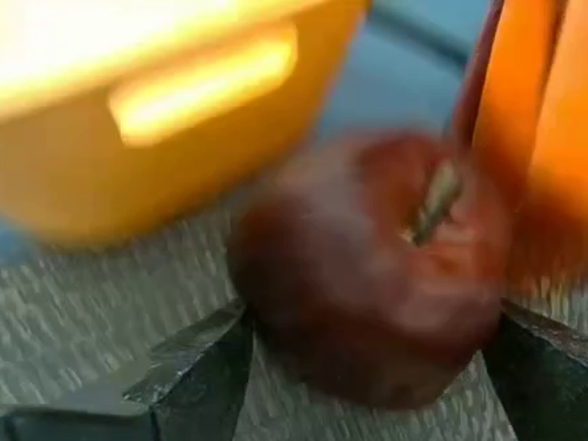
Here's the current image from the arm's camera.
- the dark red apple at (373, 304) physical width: 5.4 cm
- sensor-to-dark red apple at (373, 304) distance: 8.2 cm
